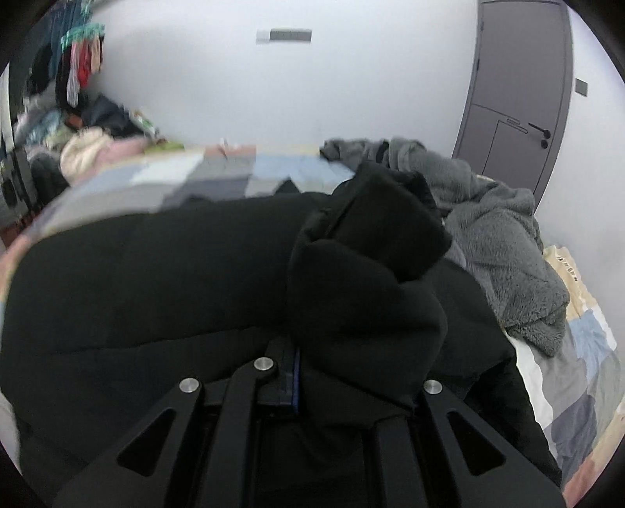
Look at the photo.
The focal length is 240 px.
Prompt: how far between the surface at (471, 91) and the surface at (166, 312)
Response: about 208.3cm

Prompt: Distance from the surface at (259, 343) to the surface at (268, 189)?
Response: about 42.4cm

Prompt: How far off is the surface at (268, 189) from whoever took this picture?
Response: about 48.6cm

